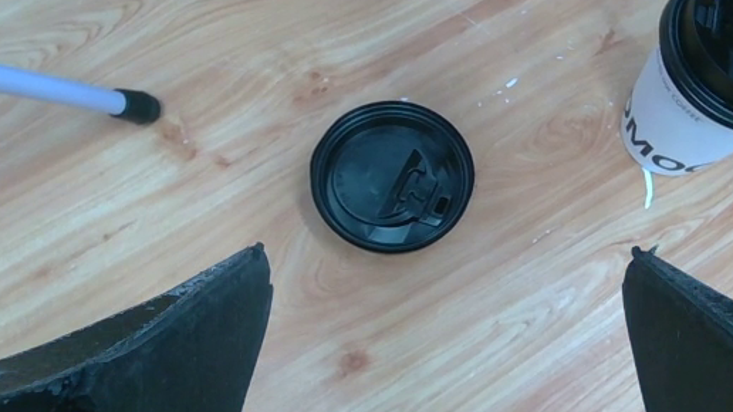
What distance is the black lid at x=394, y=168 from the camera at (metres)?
0.361 m.
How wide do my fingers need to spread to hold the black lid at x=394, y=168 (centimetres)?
9.2 cm.
